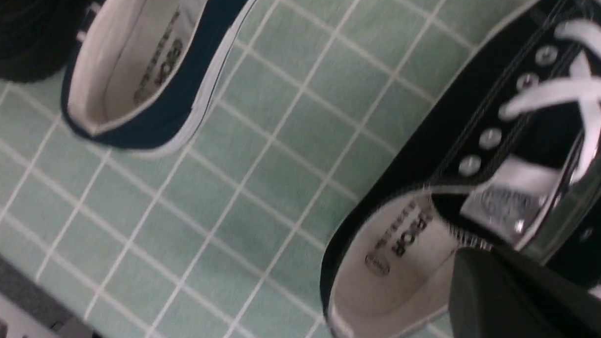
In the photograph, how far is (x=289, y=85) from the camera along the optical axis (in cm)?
32.3

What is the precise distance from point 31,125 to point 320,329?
27.2cm

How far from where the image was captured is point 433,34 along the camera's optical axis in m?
0.302

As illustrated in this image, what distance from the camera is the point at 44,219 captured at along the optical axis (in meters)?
0.351

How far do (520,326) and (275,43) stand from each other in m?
0.277

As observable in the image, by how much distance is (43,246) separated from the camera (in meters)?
0.353

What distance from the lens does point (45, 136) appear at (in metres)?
0.352

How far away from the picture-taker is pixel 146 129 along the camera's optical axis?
0.883ft

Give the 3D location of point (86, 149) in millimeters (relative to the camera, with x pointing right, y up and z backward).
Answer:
(-164, 15, -347)

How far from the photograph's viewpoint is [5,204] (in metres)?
0.356

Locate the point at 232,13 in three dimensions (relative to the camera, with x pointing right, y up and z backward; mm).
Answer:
(-39, 90, -261)

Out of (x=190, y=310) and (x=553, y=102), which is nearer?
(x=553, y=102)

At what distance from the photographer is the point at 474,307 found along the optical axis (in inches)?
3.39

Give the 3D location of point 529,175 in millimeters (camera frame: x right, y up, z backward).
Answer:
(128, -4, -248)

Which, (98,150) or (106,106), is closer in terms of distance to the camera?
(106,106)

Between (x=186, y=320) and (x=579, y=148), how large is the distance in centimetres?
28.6

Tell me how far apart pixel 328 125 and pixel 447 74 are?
8.7 centimetres

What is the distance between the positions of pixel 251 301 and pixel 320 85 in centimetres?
16.5

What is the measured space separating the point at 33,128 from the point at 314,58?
0.226 m

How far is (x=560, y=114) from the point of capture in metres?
0.248

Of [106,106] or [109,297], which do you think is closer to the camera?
[106,106]
